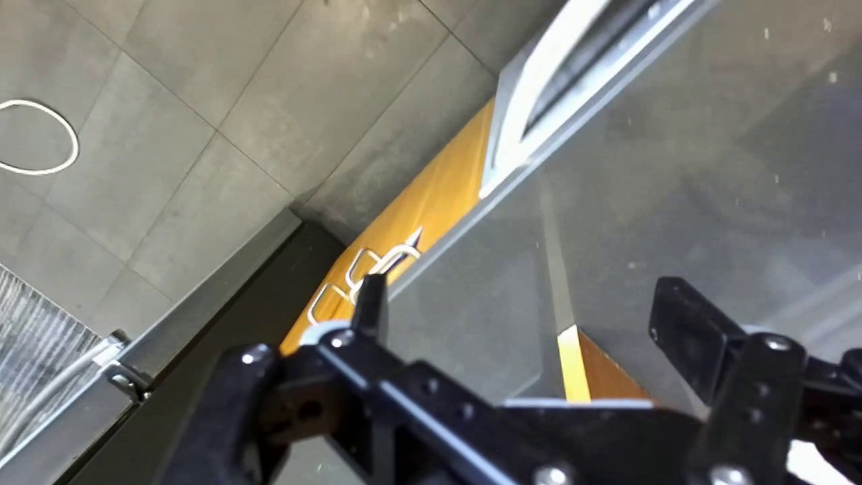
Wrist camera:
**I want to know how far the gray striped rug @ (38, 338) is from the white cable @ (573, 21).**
Roughly 223.0 cm in a straight line.

